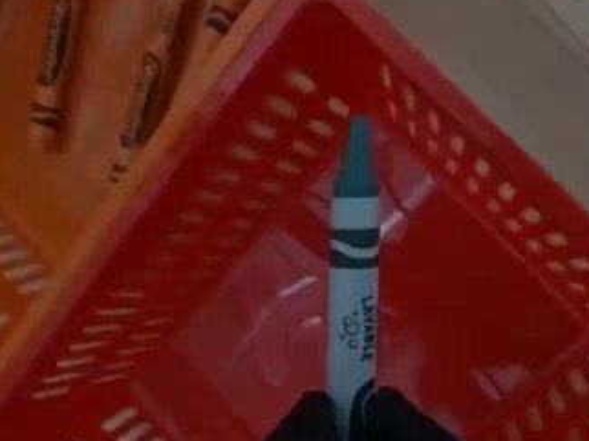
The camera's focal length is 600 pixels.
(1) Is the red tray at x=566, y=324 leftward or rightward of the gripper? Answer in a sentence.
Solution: The lateral correction needed for the red tray at x=566, y=324 is to the right.
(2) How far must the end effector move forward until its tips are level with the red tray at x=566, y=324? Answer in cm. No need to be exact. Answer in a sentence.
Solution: The fingertips would draw even with the red tray at x=566, y=324 after a forward move of 5 cm.
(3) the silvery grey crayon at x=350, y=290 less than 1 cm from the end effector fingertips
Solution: no
